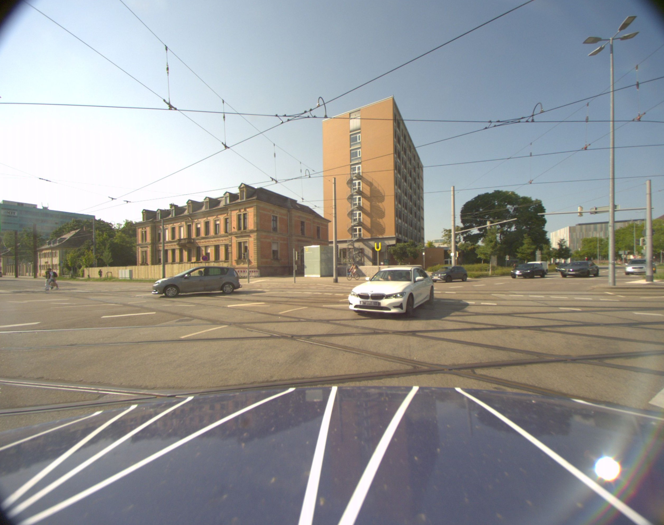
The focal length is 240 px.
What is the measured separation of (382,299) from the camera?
7045 mm

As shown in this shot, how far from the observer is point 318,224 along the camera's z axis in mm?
47669

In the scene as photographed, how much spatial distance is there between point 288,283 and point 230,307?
1411cm

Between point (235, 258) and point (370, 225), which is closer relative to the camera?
point (235, 258)

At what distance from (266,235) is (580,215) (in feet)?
112

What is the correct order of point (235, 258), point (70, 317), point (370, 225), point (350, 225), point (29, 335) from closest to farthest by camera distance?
point (29, 335) → point (70, 317) → point (235, 258) → point (370, 225) → point (350, 225)

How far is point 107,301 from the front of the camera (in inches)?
485

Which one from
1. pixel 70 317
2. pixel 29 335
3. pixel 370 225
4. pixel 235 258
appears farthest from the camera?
pixel 370 225

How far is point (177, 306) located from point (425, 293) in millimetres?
10248

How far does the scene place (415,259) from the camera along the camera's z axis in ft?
164

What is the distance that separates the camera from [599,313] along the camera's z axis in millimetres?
6734

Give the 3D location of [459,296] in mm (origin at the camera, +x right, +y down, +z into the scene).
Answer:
(5877, 1574, 10968)

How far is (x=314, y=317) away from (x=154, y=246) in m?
54.4

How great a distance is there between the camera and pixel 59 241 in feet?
206

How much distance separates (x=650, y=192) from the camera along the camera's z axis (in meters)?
16.9

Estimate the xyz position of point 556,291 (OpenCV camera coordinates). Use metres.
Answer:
(11.46, 1.50, 12.08)

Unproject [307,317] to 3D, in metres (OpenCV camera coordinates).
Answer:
(-0.78, 1.76, 7.62)

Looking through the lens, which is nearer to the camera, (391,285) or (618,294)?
(391,285)

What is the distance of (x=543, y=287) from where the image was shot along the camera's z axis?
15357 mm

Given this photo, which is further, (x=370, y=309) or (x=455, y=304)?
(x=455, y=304)

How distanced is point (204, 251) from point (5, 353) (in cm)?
3960

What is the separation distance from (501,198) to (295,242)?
51.9 metres

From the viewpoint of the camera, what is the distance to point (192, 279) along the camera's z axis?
12.9 m
